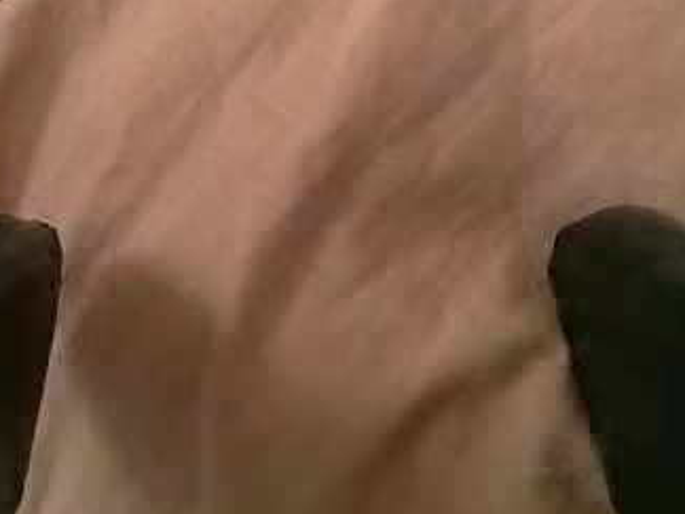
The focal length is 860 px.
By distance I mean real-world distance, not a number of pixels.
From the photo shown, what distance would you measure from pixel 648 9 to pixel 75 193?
7.5 centimetres

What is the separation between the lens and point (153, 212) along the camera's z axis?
0.346 feet

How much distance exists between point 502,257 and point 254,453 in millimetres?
38

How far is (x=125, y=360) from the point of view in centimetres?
10.7

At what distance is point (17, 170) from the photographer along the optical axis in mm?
108

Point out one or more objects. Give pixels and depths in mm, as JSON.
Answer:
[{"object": "tan garment", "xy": [337, 111], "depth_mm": 102}]

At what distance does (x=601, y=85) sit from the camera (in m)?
0.107

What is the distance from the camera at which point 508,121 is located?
105 millimetres

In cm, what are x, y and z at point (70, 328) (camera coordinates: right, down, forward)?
(-3.5, 0.9, 10.7)

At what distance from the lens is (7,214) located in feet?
0.332

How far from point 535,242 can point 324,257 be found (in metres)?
0.026

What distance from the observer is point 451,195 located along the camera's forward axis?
10.5cm

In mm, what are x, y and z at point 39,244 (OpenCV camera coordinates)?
(-34, -1, 94)

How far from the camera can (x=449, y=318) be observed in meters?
0.106
